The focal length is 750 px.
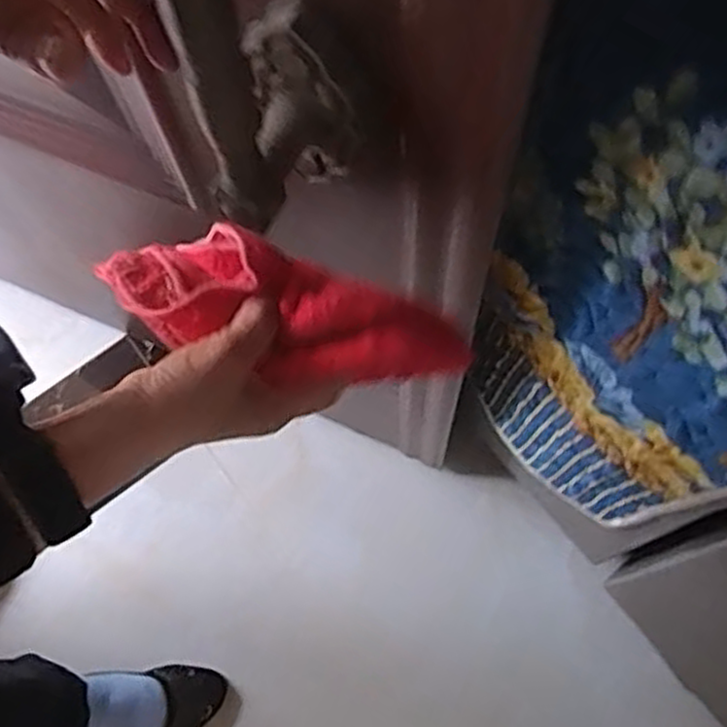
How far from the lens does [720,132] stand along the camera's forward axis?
0.331 metres

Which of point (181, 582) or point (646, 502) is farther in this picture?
point (181, 582)

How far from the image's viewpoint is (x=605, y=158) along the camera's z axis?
0.394 metres

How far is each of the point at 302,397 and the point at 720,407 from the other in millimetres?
247

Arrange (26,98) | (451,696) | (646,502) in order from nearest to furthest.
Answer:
(26,98) → (646,502) → (451,696)

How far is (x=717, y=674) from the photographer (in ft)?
2.893

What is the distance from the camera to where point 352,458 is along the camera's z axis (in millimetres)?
1048

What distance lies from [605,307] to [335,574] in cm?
66.6

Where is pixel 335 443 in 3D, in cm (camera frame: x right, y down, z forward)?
(-3.9, 11.2, 105.0)

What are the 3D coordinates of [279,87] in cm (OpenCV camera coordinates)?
(-4.3, -14.0, 38.2)

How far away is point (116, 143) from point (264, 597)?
26.48 inches

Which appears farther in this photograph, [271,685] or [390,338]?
[271,685]

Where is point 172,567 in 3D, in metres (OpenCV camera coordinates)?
(-0.264, 0.281, 1.039)

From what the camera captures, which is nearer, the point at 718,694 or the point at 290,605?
the point at 718,694

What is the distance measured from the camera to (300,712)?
97.7 centimetres

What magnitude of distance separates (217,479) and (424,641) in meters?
0.360

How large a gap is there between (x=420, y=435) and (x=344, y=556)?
0.654ft

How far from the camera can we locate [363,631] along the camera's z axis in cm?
101.1

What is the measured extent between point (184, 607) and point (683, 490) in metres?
0.709

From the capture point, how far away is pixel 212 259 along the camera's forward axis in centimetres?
44.3

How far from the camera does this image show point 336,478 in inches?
41.41

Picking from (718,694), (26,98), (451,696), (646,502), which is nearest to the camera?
(26,98)

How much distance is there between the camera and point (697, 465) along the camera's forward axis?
19.92 inches
